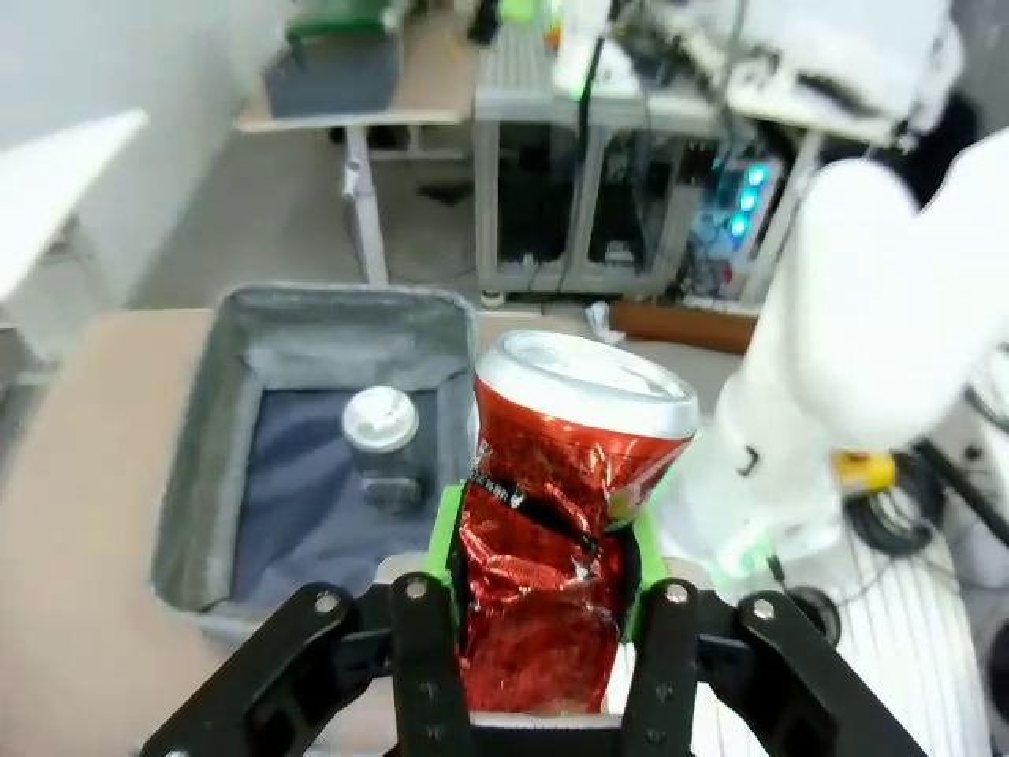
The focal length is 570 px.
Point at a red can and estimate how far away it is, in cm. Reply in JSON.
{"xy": [574, 428], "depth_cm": 11.6}
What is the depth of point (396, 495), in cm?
42.2
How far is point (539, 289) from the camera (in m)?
1.749
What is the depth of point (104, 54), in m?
1.490
